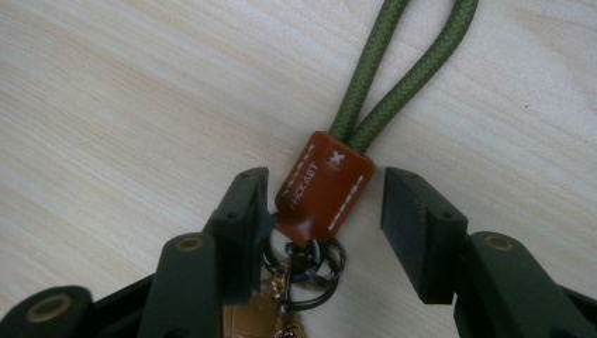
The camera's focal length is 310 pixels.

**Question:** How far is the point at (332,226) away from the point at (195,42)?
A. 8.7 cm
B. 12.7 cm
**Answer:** A

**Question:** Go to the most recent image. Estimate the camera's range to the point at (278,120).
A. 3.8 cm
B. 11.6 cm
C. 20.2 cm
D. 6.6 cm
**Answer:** B

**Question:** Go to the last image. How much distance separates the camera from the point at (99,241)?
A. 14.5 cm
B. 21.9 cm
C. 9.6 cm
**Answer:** A

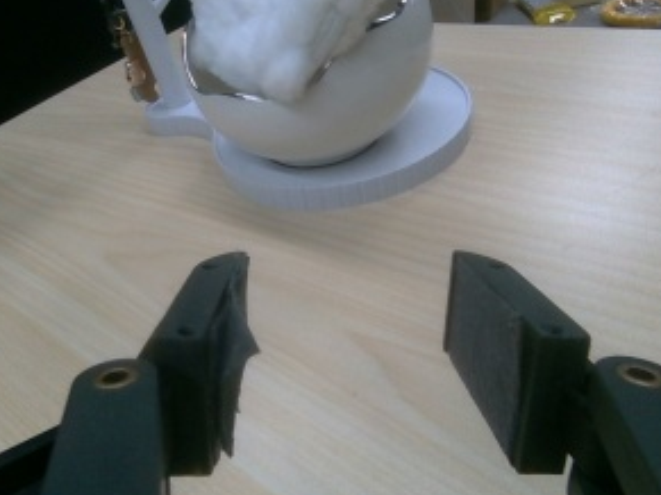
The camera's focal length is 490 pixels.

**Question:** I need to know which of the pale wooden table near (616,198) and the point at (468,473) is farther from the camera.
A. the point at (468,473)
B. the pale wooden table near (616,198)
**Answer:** B

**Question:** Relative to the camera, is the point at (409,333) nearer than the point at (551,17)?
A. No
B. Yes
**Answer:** B

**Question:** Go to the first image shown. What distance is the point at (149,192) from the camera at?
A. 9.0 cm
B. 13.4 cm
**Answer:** B

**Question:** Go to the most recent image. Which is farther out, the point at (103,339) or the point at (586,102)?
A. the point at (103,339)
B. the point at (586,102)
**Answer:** B

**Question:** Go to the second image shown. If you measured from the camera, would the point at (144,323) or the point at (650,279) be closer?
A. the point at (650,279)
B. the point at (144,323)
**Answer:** A

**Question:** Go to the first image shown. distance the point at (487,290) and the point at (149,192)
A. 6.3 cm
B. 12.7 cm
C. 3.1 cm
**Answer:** B

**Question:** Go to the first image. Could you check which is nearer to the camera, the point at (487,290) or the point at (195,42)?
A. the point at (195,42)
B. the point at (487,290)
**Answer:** B

